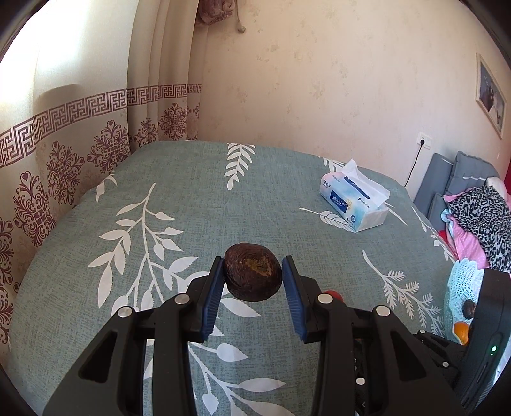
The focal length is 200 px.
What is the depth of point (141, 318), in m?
0.07
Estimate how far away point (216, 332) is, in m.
0.16
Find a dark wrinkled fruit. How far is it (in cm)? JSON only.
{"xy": [252, 276], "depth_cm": 11.0}
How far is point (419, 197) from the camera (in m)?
1.19
